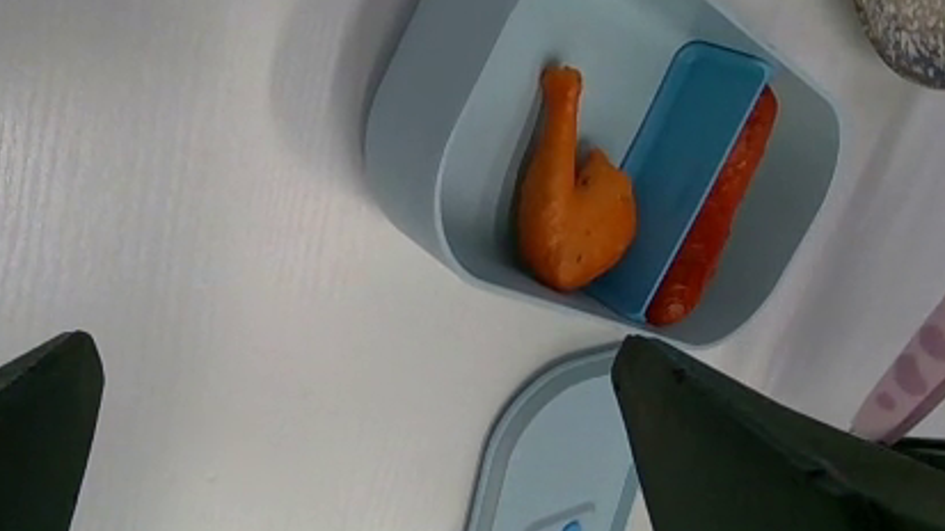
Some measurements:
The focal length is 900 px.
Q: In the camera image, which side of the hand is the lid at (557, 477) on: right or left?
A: right
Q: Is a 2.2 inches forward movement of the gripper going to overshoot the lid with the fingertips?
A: no
